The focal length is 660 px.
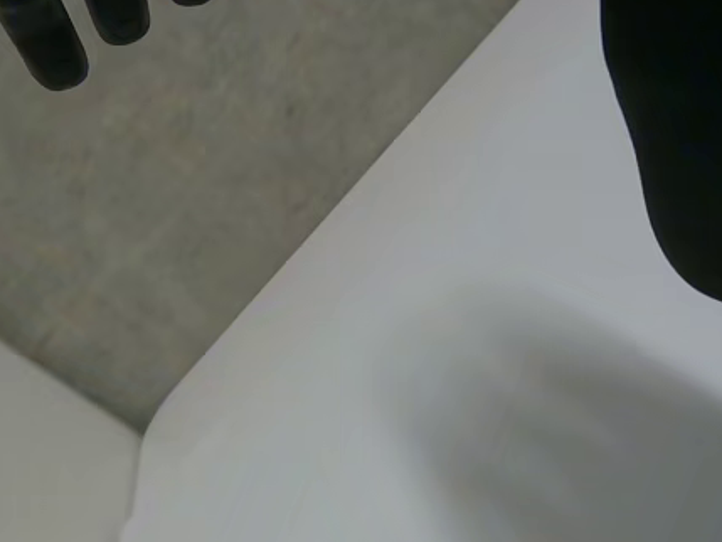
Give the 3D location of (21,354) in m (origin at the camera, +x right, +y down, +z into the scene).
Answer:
(-0.340, 0.084, 0.643)

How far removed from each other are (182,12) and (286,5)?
9.9 cm

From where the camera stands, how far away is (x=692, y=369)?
0.232 m

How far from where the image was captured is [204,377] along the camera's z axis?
63.4cm

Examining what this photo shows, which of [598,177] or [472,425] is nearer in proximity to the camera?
[472,425]

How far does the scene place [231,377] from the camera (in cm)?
57.3

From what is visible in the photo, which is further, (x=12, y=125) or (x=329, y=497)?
(x=12, y=125)

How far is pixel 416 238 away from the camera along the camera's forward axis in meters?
0.466

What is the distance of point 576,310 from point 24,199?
52.5 centimetres

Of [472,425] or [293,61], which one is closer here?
[472,425]

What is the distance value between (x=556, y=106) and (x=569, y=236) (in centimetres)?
13.7

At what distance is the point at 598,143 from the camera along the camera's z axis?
36.3 cm

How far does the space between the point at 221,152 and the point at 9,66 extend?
0.208m

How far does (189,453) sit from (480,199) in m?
0.307

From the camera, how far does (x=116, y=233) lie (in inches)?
25.02

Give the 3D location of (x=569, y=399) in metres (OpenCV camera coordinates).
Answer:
(0.080, 0.049, 0.265)

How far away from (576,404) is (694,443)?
5.0cm

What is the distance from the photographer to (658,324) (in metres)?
0.255

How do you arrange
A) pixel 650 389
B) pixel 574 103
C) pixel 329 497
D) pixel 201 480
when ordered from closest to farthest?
pixel 650 389 → pixel 329 497 → pixel 574 103 → pixel 201 480

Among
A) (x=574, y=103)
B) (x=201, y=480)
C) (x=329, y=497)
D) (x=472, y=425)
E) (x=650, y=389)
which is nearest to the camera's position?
(x=650, y=389)

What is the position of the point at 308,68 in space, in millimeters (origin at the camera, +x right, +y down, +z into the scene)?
(-51, -199, 633)

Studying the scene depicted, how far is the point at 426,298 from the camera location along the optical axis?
1.312ft

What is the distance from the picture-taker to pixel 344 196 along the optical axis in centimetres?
67.8
